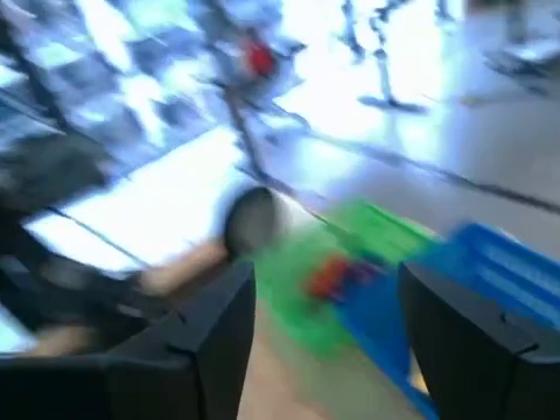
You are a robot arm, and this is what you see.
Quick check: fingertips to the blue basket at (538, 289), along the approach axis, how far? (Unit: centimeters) 15.8 centimeters.
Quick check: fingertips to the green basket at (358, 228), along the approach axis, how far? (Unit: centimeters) 28.1 centimeters.
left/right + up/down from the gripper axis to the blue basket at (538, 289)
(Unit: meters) 0.178 meters to the right and 0.107 meters down.
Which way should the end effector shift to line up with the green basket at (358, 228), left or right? Right.
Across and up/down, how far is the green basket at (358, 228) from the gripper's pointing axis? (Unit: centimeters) 5.4 centimeters to the right and 10.8 centimeters down.
